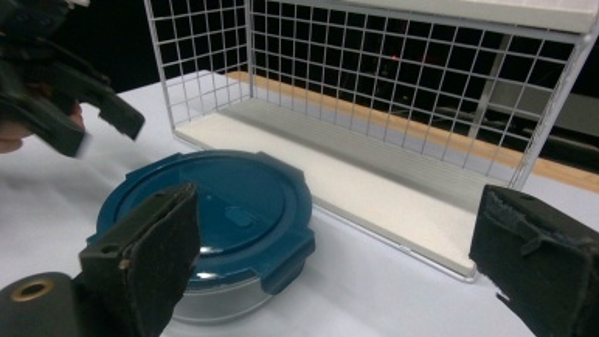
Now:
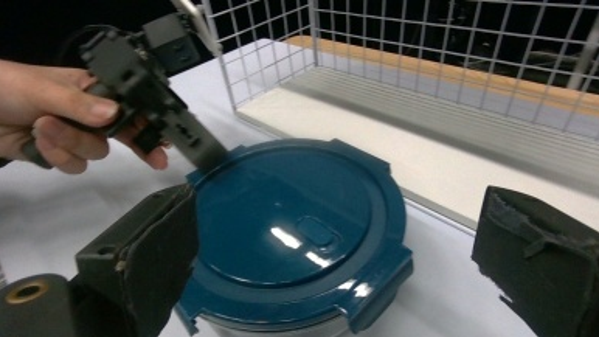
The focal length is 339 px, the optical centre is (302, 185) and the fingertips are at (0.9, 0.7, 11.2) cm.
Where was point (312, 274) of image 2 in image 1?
[233, 246]
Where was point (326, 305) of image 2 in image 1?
[243, 267]
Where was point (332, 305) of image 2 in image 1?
[248, 267]
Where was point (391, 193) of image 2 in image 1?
[303, 193]
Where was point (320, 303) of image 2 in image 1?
[238, 266]
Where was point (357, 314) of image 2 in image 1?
[268, 274]
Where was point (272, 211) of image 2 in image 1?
[204, 202]
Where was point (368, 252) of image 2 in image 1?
[280, 232]
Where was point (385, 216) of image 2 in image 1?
[296, 209]
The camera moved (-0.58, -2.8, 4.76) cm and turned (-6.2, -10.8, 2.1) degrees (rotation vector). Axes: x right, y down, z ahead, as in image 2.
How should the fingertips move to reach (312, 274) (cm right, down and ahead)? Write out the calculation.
In image 1: (233, 246)
Lens distortion: small
With the camera's turn undone = (233, 246) rotated by (6.2, 10.8, -2.1) degrees = (300, 209)
Disparity in y = 209 - 274 = -65 px
Pixels from centre = 209 - 185 = 24 px
Depth = (focal length · move down - pixels from centre · move ahead) / disparity = (339 · (-2.8) - 24 · 4.76) / (-65) = (-949.2 - 114.24) / (-65) = -1063.44 / (-65) = 16.4 cm
Right of the camera = (x - centre x) · depth / focal length = (312 - 302) · 16.4 / 339 = 0.5 cm
Down from the camera = (y - centre y) · depth / focal length = (274 - 185) · 16.4 / 339 = 4.3 cm
Offset = (right, down, depth) - fingertips = (0.5, 4.3, 16.4) - (0.9, 0.7, 11.2) = (-0.4, 3.6, 5.2) cm
Between the fingers? no
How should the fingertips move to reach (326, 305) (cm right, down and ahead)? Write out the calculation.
In image 1: (243, 267)
Lens distortion: small
With the camera's turn undone = (243, 267) rotated by (6.2, 10.8, -2.1) degrees = (310, 229)
Disparity in y = 229 - 305 = -76 px
Pixels from centre = 229 - 185 = 44 px
Depth = (focal length · move down - pixels from centre · move ahead) / disparity = (339 · (-2.8) - 44 · 4.76) / (-76) = (-949.2 - 209.44) / (-76) = -1158.64 / (-76) = 15.2 cm
Right of the camera = (x - centre x) · depth / focal length = (326 - 302) · 15.2 / 339 = 1.1 cm
Down from the camera = (y - centre y) · depth / focal length = (305 - 185) · 15.2 / 339 = 5.4 cm
Offset = (right, down, depth) - fingertips = (1.1, 5.4, 15.2) - (0.9, 0.7, 11.2) = (0.2, 4.7, 4.0) cm
Between the fingers? no
